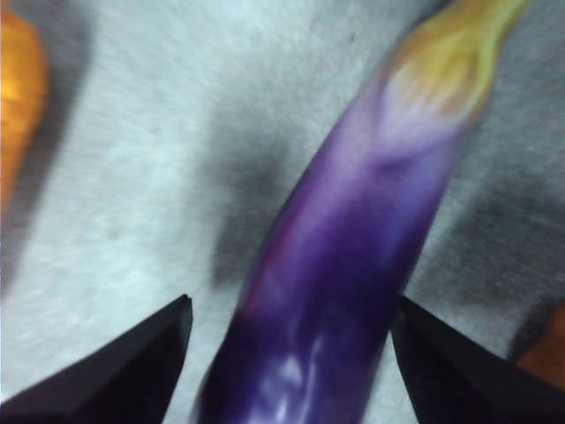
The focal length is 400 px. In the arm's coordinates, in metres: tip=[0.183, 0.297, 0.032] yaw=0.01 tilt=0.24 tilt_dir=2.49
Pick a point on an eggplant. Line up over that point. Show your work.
Eggplant: pixel (297, 358)
Spot straight below the gripper: (292, 306)
Gap right in the image ≈ 0.007 m
Gap up in the image ≈ 0.003 m
Image right, in the arm's axes = (cos(yaw), sin(yaw)) = (cos(0.01), sin(0.01)) = (1.000, 0.010)
Image up, in the arm's axes = (-sin(yaw), cos(yaw)) = (-0.010, 1.000)
Move = gap right × image right + gap up × image up = 0.007 × (1.000, 0.010) + 0.003 × (-0.010, 1.000) = (0.007, 0.003) m
Goal = tip + move = (0.183, 0.297) + (0.007, 0.003) = (0.190, 0.300) m
Distance to move = √(0.007² + 0.003²) = 0.008 m
Lined up before moving (within 0.02 m)? 0.008 < 0.02, so yes
